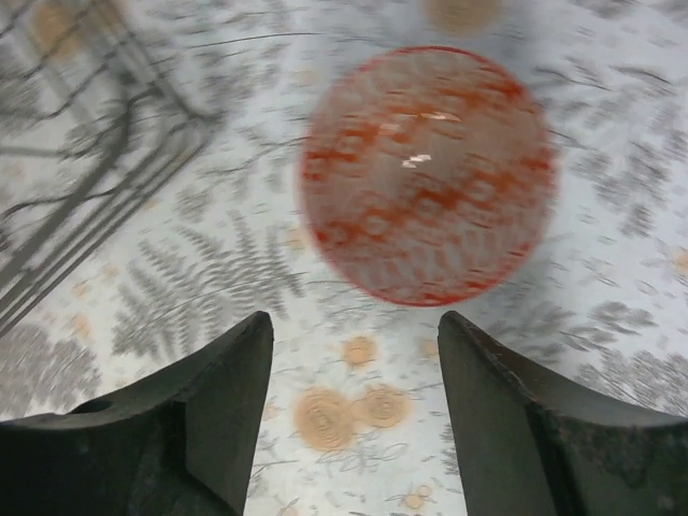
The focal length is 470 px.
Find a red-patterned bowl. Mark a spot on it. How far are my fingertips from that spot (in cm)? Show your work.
Where the fingertips would meet: pixel (354, 320), depth ≈ 14.9 cm
Red-patterned bowl: pixel (426, 172), depth ≈ 24.6 cm
Forward = object depth − fingertip depth = 24.6 − 14.9 = 9.7 cm
Right of the fingertips ≈ 3.7 cm
Down from the fingertips ≈ -6.6 cm
Total distance = √(forward² + right² + down²) = √(9.7² + 3.7² + (-6.6)²) = 12.3 cm
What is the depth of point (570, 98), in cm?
24.4
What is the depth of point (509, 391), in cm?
8.2
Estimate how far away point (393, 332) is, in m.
0.287
